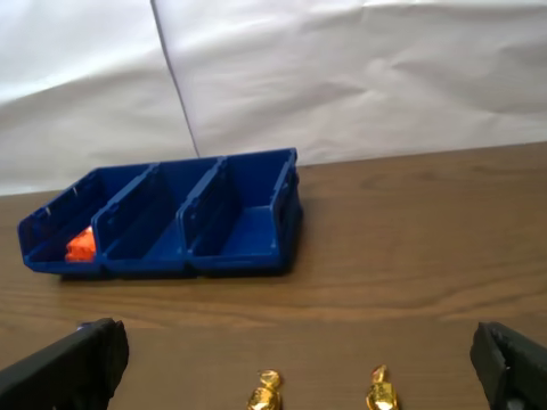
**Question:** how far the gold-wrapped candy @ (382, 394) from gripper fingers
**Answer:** 17.9 centimetres.

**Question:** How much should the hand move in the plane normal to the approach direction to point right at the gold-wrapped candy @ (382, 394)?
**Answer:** 5.0 centimetres right / 14.9 centimetres down.

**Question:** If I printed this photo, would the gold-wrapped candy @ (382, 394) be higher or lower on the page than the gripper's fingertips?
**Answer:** Lower.

